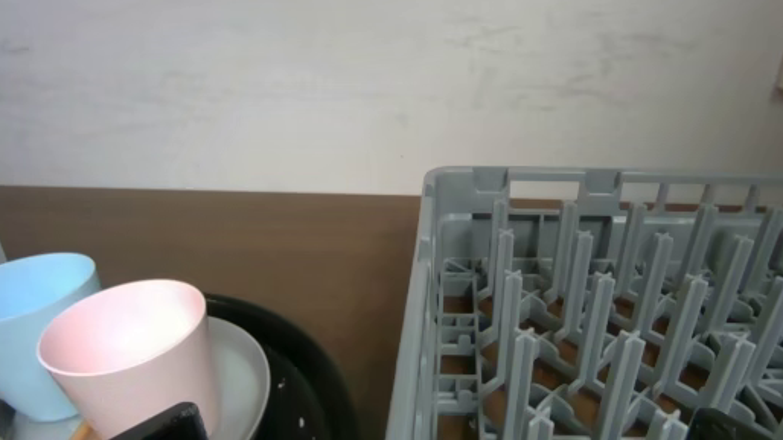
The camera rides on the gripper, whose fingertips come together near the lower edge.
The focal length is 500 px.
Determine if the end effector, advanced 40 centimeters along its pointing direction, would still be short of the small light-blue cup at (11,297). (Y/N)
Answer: N
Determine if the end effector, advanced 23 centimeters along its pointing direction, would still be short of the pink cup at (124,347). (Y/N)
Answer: N
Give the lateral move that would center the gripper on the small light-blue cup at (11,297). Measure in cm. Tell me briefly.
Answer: About 26.5 centimeters to the left, I think.
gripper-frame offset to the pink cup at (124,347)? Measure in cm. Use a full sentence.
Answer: Go 18.2 centimeters to the left, 9.7 centimeters down and 16.0 centimeters forward.
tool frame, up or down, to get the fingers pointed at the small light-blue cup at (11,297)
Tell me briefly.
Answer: Move the gripper down.
